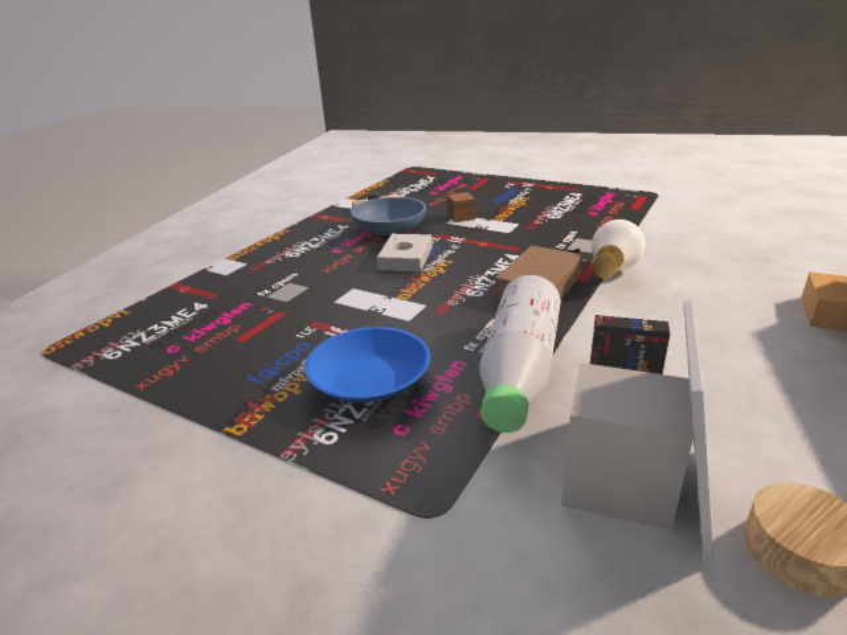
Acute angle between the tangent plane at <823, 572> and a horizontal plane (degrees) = 89
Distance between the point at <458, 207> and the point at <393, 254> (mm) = 154
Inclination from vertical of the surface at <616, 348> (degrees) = 0
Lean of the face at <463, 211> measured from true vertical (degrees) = 0
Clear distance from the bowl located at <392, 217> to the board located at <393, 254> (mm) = 11
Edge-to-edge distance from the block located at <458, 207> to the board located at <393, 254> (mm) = 83
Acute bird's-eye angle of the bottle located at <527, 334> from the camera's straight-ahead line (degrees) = 17
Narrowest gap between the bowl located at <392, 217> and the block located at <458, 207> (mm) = 36
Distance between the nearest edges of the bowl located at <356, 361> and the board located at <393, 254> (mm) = 152
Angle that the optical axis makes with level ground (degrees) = 30
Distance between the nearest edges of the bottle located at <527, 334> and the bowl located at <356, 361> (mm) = 40
